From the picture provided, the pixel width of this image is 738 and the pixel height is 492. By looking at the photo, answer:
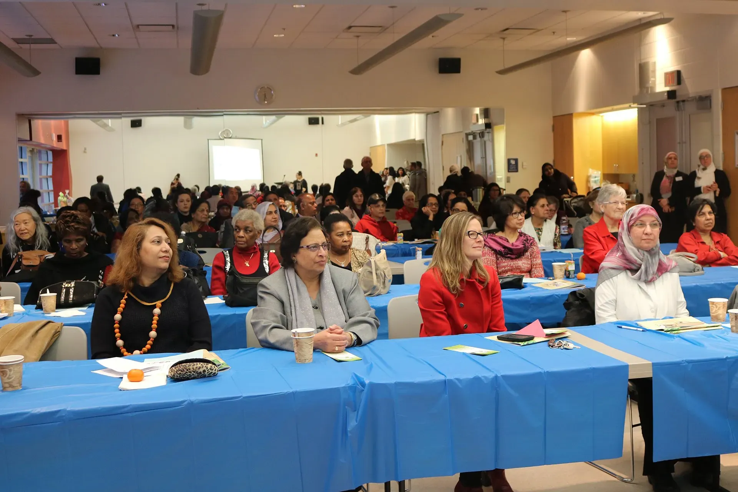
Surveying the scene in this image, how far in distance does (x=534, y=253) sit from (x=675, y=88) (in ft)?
24.5

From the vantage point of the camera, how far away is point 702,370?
2844 mm

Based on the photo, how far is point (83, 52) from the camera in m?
13.0

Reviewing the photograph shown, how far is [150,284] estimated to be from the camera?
3.50 metres

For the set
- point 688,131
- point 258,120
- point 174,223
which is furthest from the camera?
point 258,120

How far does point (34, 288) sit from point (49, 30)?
7.86 meters

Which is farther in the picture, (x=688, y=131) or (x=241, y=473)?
(x=688, y=131)

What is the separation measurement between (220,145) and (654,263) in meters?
10.7

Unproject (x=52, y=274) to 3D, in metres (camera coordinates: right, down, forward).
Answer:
(-2.19, 0.20, 5.03)

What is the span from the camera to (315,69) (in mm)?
13797

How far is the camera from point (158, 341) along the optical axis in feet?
11.3

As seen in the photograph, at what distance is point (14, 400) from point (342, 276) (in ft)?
5.04

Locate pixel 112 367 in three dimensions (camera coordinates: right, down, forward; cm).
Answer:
(-99, 47, 281)

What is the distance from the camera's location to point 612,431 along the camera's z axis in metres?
2.76

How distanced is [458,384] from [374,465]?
16.5 inches

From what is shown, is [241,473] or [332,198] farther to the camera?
[332,198]

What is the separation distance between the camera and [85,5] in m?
9.85

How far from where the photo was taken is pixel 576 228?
24.4 feet

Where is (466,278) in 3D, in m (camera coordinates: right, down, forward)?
(0.50, 0.17, 3.75)

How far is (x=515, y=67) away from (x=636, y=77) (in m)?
2.05

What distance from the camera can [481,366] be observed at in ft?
9.09

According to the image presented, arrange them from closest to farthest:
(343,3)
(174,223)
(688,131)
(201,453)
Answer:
(201,453), (174,223), (343,3), (688,131)

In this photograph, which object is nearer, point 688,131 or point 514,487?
point 514,487
